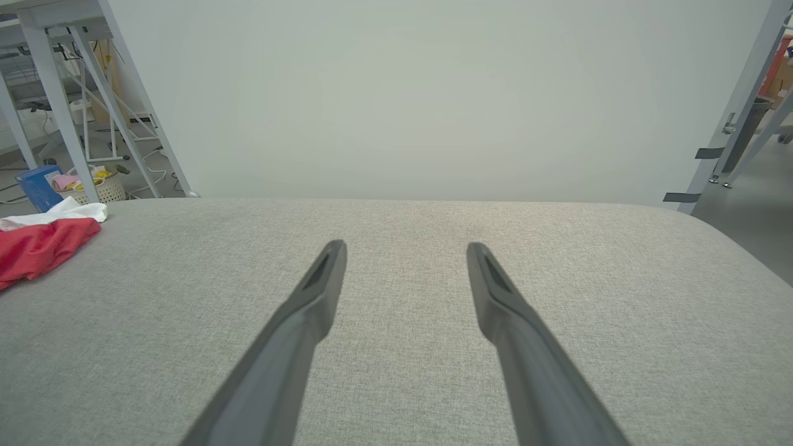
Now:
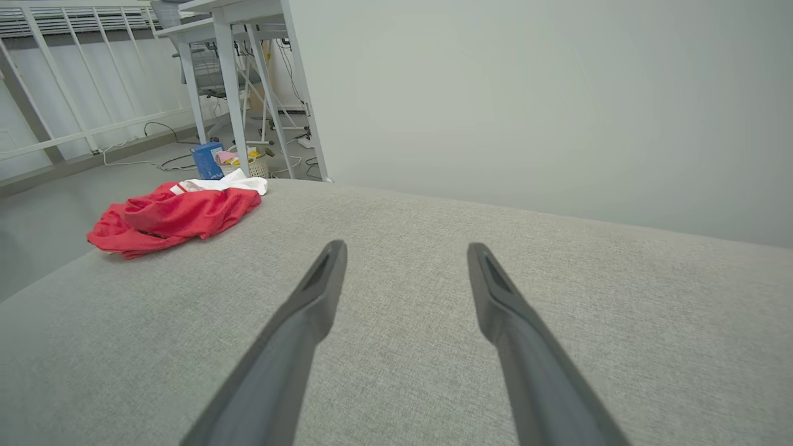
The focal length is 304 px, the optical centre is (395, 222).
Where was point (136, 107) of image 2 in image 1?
out of view
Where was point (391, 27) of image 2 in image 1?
[228, 35]
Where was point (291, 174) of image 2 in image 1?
[154, 192]
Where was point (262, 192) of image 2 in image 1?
[102, 218]
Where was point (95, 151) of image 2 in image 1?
out of view
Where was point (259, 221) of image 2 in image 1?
[98, 250]
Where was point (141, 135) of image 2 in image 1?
out of view
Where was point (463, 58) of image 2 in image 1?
[304, 65]
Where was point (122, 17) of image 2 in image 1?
out of view
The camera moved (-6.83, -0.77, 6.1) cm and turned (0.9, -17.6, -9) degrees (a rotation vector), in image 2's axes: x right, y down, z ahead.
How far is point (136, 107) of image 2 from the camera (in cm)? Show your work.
In image 1: out of view, so can't triangulate
Depth ≈ 238.3 cm
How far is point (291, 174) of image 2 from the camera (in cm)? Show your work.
In image 1: (154, 192)
Lens distortion: small
Without the rotation = (154, 192) rotated by (-0.9, 17.6, 9) degrees = (285, 177)
Disparity in x = 285 − 291 = -6 px, too small to triangulate
Depth ≈ 156.6 cm
